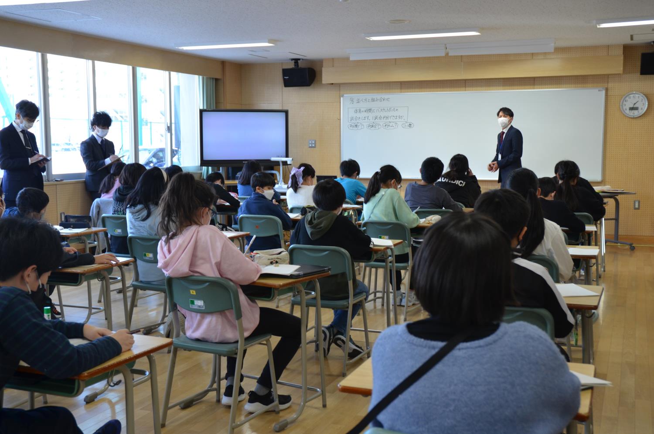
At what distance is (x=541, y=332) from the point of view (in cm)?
122

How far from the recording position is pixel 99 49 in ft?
25.6

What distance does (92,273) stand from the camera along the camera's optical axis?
3.82 m

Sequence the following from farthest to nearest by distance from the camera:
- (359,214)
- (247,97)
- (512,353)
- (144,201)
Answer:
1. (247,97)
2. (359,214)
3. (144,201)
4. (512,353)

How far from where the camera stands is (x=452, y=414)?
117 cm

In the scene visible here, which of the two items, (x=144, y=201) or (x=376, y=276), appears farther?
(x=376, y=276)

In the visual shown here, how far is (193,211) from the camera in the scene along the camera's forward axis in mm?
2904

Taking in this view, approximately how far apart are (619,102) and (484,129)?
1.87m

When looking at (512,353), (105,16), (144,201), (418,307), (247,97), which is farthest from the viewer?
(247,97)

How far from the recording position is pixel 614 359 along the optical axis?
12.9ft

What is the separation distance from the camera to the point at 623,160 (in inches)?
341

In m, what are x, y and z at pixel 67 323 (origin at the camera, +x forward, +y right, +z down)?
(2.01, -0.86, 0.35)

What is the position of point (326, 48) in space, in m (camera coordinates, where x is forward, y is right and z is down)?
(8.85, 0.00, -2.44)

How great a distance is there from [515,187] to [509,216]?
1584 mm

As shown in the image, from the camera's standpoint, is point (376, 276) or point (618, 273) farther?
point (618, 273)

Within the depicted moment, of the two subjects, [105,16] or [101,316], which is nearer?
[101,316]

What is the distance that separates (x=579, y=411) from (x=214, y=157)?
29.0ft

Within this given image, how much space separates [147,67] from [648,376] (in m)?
7.33

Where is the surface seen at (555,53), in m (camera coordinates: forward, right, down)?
(8.70, 3.25, -2.33)

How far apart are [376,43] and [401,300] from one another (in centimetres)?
442

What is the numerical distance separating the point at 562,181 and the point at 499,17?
2086 millimetres

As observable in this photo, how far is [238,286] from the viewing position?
111 inches

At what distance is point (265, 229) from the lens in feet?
16.9
